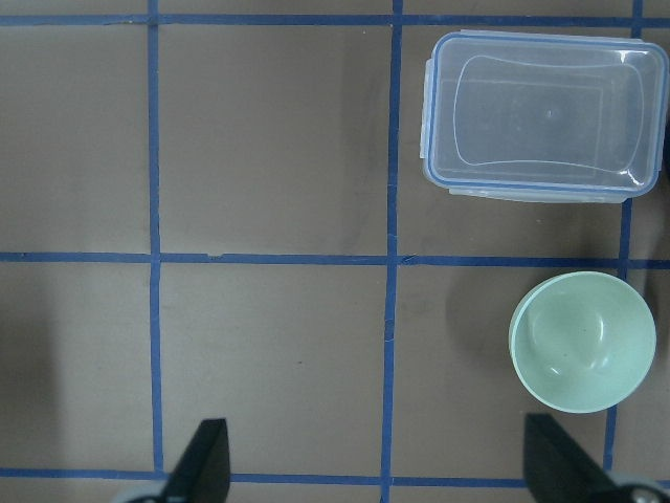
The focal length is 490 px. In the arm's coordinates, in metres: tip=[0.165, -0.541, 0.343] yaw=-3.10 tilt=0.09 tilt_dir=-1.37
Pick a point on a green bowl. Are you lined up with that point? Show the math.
Green bowl: pixel (582, 330)
Where the gripper would land: (355, 298)
Gap right in the image ~ 0.234 m
Gap up in the image ~ -0.039 m
Image right, in the arm's axes = (cos(yaw), sin(yaw)) = (cos(-3.10), sin(-3.10)) = (-0.999, -0.042)
Image up, in the arm's axes = (-sin(yaw), cos(yaw)) = (0.042, -0.999)
Move = gap right * image right + gap up * image up = 0.234 * (-0.999, -0.042) + (-0.039) * (0.042, -0.999) = (-0.235, 0.029) m
New position = tip + move = (0.165, -0.541) + (-0.235, 0.029) = (-0.070, -0.512) m
Distance to move = sqrt((-0.235)**2 + 0.029**2) = 0.237 m
Lined up (within 0.02 m)? 0.237 >= 0.02, so no
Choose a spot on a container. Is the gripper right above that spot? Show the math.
Container: pixel (536, 117)
Where the gripper would land: (355, 298)
Gap right in the image ~ 0.161 m
Gap up in the image ~ 0.162 m
Image right, in the arm's axes = (cos(yaw), sin(yaw)) = (cos(-3.10), sin(-3.10)) = (-0.999, -0.042)
Image up, in the arm's axes = (-sin(yaw), cos(yaw)) = (0.042, -0.999)
Move = gap right * image right + gap up * image up = 0.161 * (-0.999, -0.042) + 0.162 * (0.042, -0.999) = (-0.154, -0.169) m
New position = tip + move = (0.165, -0.541) + (-0.154, -0.169) = (0.011, -0.710) m
Distance to move = sqrt((-0.154)**2 + (-0.169)**2) = 0.229 m
Lined up (within 0.02 m)? 0.229 >= 0.02, so no
